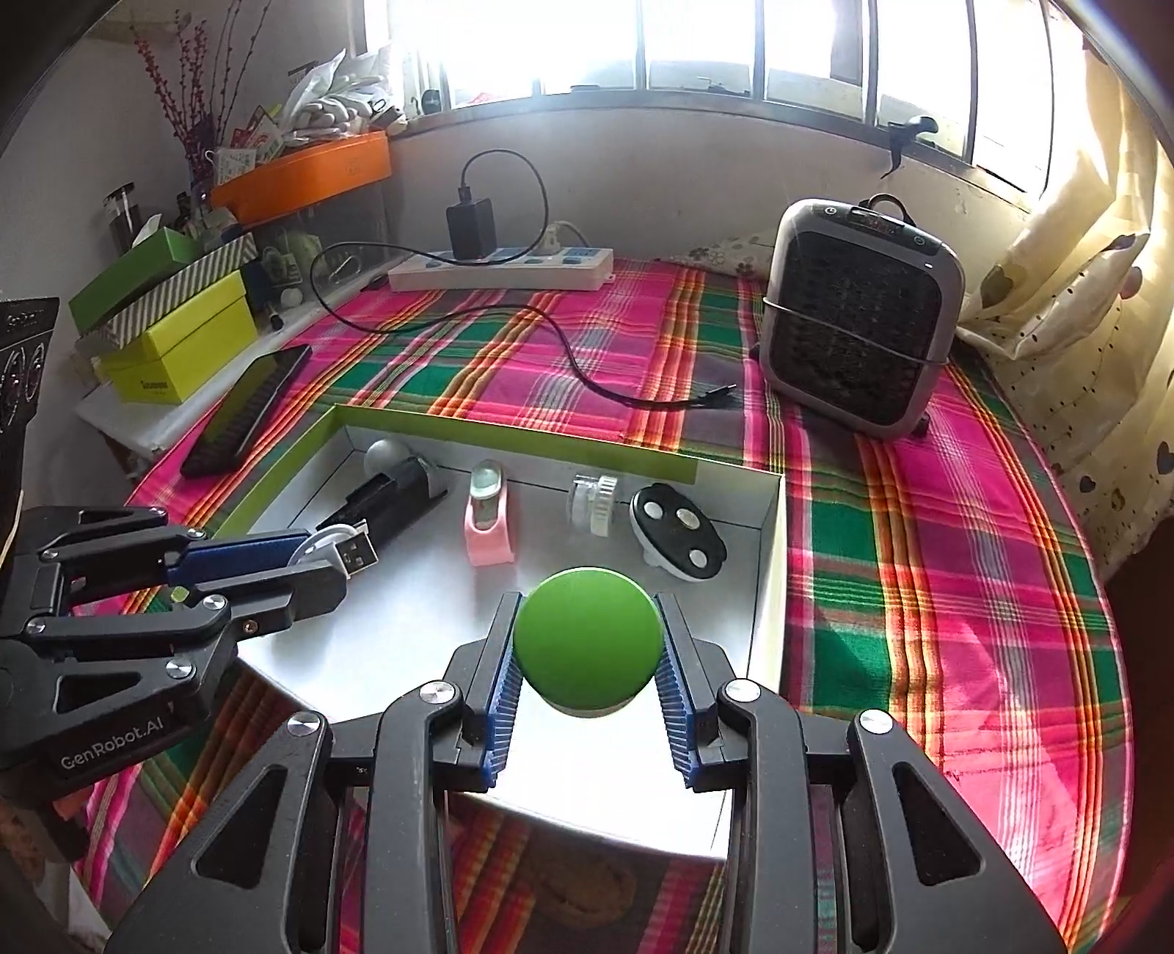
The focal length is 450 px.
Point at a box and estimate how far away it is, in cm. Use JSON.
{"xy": [221, 332], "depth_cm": 37.3}
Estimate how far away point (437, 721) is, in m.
0.071
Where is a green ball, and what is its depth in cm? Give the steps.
Position in the image: (588, 637)
Edge pixels: (536, 691), (640, 587)
Apparent size = √((640 − 536)² + (691 − 587)²) = 147 px
Real size ≈ 3.2 cm
Depth = focal length × real size / apparent size = 450 × 3.2 / 147 = 9.8 cm
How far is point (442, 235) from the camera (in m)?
0.567
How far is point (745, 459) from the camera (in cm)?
23.1
